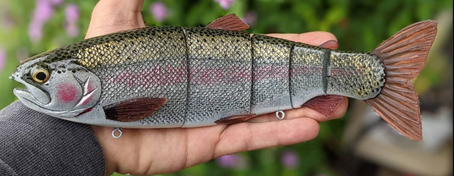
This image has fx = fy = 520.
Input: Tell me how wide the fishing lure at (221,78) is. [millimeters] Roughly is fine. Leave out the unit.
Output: 64
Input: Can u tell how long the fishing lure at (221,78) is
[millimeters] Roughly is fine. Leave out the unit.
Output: 250
